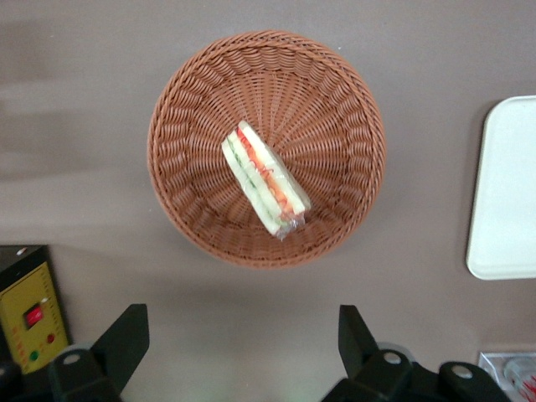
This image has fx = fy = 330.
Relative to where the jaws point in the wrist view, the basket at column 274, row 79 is 16.7cm up.
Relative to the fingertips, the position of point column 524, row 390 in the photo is lower.
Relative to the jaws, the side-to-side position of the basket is 1.9cm right.
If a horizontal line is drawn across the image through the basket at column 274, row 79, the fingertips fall below it.
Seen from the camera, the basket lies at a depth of 40.9cm.
